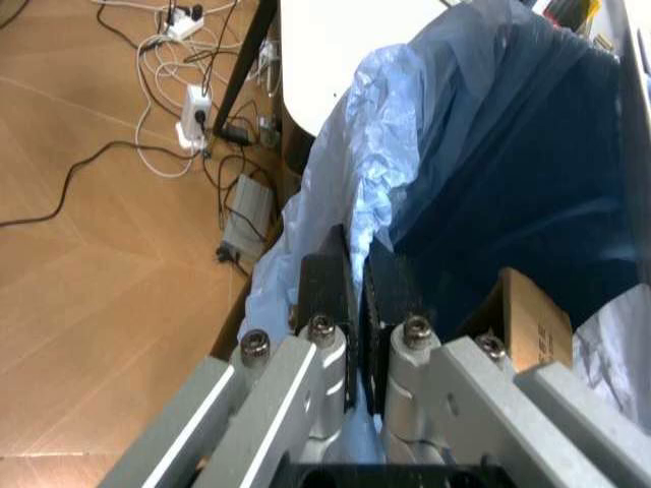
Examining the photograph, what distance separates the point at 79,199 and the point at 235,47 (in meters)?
0.961

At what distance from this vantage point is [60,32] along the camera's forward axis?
1.120 meters

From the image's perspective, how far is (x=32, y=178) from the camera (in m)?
0.866

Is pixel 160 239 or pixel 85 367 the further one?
pixel 160 239

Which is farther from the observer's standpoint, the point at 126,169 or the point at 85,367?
the point at 126,169

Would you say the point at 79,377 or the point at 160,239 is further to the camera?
the point at 160,239

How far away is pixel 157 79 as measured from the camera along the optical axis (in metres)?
1.244

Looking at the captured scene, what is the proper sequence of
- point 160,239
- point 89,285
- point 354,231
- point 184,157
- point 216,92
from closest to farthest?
1. point 354,231
2. point 89,285
3. point 160,239
4. point 184,157
5. point 216,92

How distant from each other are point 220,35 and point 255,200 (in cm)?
80.2

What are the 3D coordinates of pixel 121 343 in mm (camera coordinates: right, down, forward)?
(-503, 180, 806)

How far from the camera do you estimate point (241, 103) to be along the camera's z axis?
1.411 metres

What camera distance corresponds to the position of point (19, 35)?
1.036m

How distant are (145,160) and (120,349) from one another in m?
0.489

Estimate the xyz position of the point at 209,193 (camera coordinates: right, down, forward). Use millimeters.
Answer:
(-400, -136, 1135)

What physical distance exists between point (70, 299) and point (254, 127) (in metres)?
0.824

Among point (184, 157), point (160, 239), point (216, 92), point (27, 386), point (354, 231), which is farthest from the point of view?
point (216, 92)

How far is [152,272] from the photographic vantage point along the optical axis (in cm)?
91.9

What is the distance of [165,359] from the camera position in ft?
2.758

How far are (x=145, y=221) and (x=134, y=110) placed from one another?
0.357m

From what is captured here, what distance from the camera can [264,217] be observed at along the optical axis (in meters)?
1.156

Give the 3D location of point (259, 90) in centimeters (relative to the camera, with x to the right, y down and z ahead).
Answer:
(-29.7, -53.3, 150.1)

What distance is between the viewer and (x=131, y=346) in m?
0.815

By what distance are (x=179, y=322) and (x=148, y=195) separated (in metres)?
0.336
